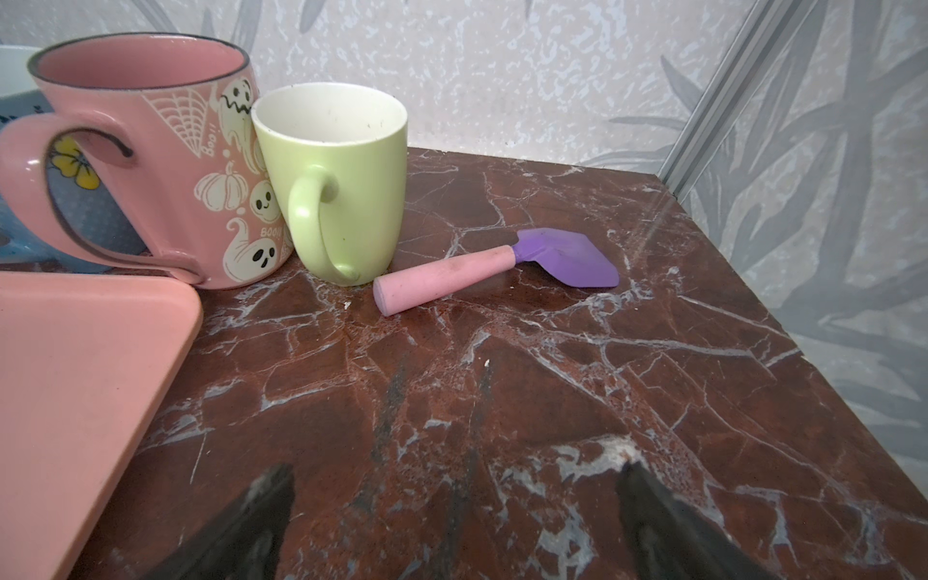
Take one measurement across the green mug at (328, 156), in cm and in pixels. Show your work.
Real span ≈ 12.3 cm
Opposite edges: (328, 82), (328, 281)
Apparent span = 281 − 82 = 199 px
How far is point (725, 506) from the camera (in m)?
0.169
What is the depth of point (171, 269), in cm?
18.8
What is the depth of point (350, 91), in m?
0.209
